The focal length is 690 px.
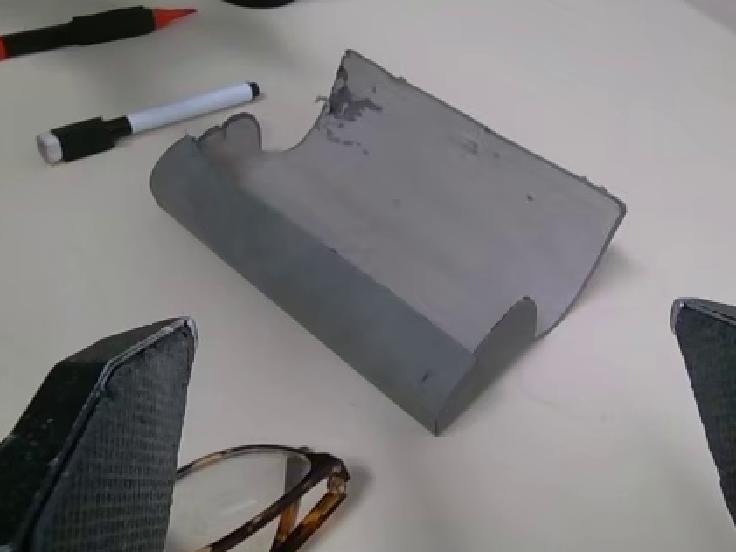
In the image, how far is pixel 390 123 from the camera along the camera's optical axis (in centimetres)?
31.7

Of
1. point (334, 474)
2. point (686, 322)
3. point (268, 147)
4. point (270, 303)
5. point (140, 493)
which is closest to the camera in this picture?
point (140, 493)

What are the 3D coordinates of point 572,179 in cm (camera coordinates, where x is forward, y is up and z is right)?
(27.5, 3.8, 8.1)

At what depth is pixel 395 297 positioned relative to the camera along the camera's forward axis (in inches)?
9.02

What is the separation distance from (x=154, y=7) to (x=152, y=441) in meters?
0.376

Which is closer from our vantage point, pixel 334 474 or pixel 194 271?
pixel 334 474

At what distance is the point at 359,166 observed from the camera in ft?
1.054

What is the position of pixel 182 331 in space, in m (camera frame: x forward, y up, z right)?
(0.095, -0.008, -0.025)

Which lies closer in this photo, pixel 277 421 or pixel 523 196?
pixel 277 421

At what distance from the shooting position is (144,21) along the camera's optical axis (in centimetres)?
38.8

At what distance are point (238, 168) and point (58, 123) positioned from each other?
0.307 ft

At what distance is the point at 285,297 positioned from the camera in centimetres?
25.3

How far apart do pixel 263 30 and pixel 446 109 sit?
0.529 feet

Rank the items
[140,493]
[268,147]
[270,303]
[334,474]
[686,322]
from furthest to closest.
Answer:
[268,147]
[270,303]
[334,474]
[686,322]
[140,493]

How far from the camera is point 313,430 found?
8.65 inches

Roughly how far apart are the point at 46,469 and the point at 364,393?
0.175m

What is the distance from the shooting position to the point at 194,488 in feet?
0.658

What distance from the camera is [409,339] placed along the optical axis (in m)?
0.224

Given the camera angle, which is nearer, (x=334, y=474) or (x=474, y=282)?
(x=334, y=474)

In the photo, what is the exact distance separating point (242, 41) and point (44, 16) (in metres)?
0.114

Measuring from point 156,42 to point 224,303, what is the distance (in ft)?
0.659

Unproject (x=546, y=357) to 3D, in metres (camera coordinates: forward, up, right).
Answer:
(0.250, -0.030, 0.065)

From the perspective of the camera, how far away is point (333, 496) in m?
0.197
